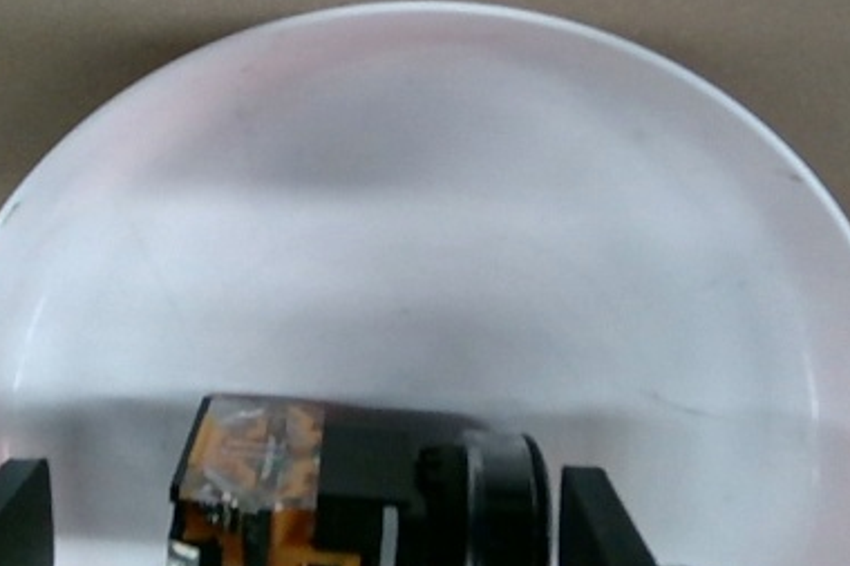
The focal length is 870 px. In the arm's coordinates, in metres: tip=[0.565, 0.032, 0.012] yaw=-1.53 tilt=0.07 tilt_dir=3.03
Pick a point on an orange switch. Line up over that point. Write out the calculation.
Orange switch: at (354, 535)
Spot straight below the gripper: (313, 486)
Gap right in the image ~ 0.008 m
Gap up in the image ~ 0.003 m
Image right, in the arm's axes = (cos(yaw), sin(yaw)) = (cos(-1.53), sin(-1.53)) = (0.041, -0.999)
Image up, in the arm's axes = (-sin(yaw), cos(yaw)) = (0.999, 0.041)
Move = gap right * image right + gap up * image up = 0.008 * (0.041, -0.999) + 0.003 * (0.999, 0.041) = (0.003, -0.008) m
Goal = tip + move = (0.565, 0.032) + (0.003, -0.008) = (0.568, 0.024) m
Length of the move = sqrt(0.003**2 + (-0.008)**2) = 0.009 m
Lined up already (within 0.02 m)? 0.009 < 0.02, so yes
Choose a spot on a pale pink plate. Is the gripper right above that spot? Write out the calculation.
Pale pink plate: at (435, 211)
Spot straight below the gripper: (313, 486)
Gap right in the image ~ 0.023 m
Gap up in the image ~ 0.050 m
Image right, in the arm's axes = (cos(yaw), sin(yaw)) = (cos(-1.53), sin(-1.53)) = (0.041, -0.999)
Image up, in the arm's axes = (-sin(yaw), cos(yaw)) = (0.999, 0.041)
Move = gap right * image right + gap up * image up = 0.023 * (0.041, -0.999) + 0.050 * (0.999, 0.041) = (0.051, -0.021) m
Goal = tip + move = (0.565, 0.032) + (0.051, -0.021) = (0.616, 0.011) m
Length of the move = sqrt(0.051**2 + (-0.021)**2) = 0.055 m
Lined up (within 0.02 m)? 0.055 >= 0.02, so no
